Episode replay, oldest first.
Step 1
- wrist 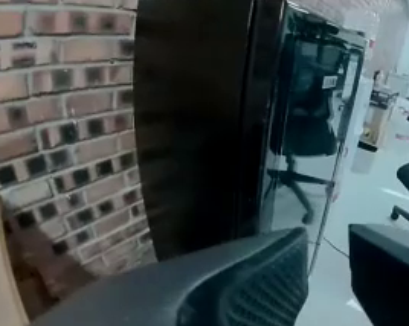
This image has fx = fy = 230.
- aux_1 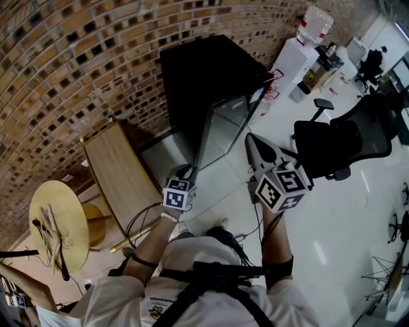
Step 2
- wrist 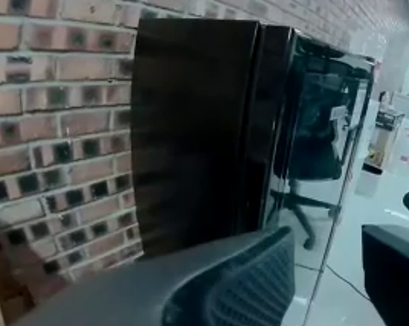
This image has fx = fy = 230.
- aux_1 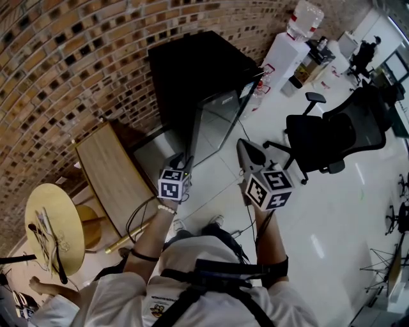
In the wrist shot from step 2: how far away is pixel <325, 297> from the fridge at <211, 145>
105.0 centimeters
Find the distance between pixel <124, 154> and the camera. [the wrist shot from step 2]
66.6 centimeters
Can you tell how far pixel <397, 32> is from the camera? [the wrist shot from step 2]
211.7 centimeters
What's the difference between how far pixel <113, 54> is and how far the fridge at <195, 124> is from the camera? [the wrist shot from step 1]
16.2 centimeters
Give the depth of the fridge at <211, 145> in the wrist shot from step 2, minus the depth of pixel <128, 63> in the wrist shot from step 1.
-26.0 centimeters
